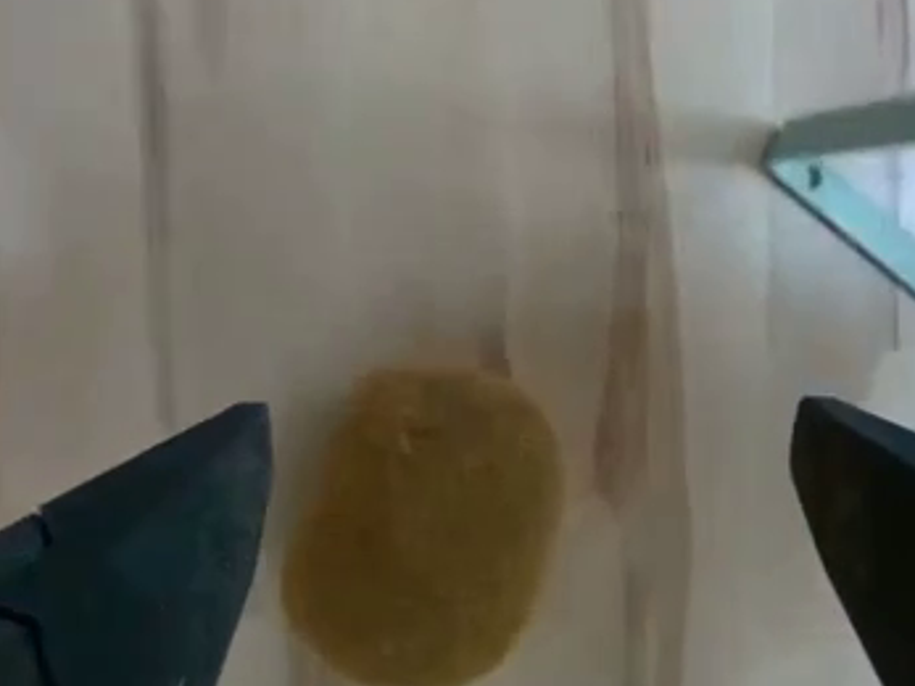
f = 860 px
the brown kiwi alignment move from the tool axis: left: 2.2 cm, down: 5.2 cm
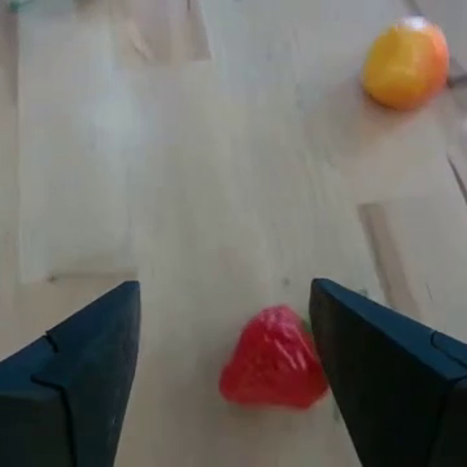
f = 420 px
the strawberry alignment move from the tool axis: right: 1.3 cm, down: 2.2 cm
